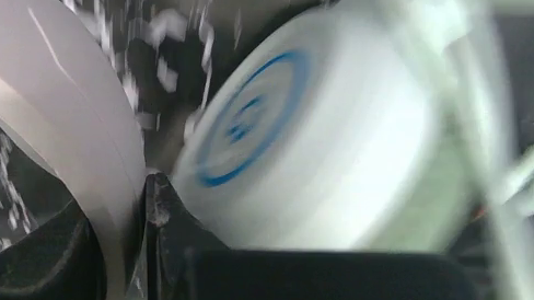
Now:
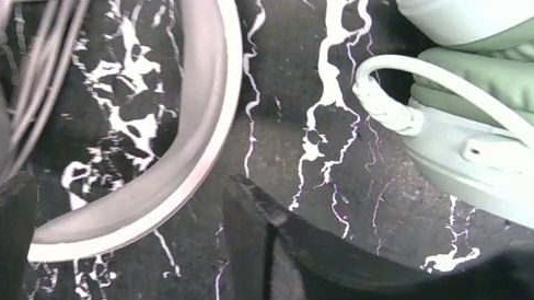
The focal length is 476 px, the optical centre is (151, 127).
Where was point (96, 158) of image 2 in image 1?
out of view
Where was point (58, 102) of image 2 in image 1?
out of view
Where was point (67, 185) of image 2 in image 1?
out of view
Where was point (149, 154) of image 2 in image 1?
out of view
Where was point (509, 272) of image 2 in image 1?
on the gripper
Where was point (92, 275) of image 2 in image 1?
out of view
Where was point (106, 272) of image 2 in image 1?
out of view
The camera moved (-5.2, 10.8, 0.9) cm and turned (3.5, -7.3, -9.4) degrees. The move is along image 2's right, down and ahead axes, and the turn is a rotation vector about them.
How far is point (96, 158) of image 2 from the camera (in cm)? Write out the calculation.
Match in image 1: out of view, so can't triangulate
Depth ≈ 27.6 cm
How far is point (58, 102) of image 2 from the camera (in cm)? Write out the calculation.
Match in image 1: out of view, so can't triangulate
Depth ≈ 27.6 cm
